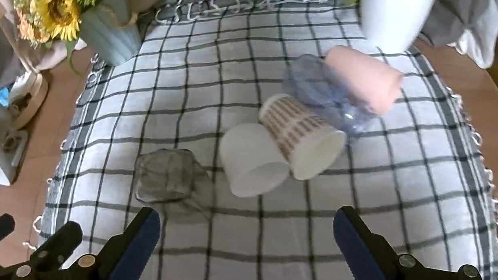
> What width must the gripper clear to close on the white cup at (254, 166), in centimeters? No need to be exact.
I'd put it at 6cm.
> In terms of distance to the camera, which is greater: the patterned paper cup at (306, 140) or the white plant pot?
That's the white plant pot.
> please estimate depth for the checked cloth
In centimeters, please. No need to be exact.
It's about 24cm away.
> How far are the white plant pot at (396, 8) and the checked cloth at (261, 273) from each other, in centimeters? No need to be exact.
I'd say 42cm.
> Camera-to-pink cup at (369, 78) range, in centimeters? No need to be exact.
28cm from the camera.
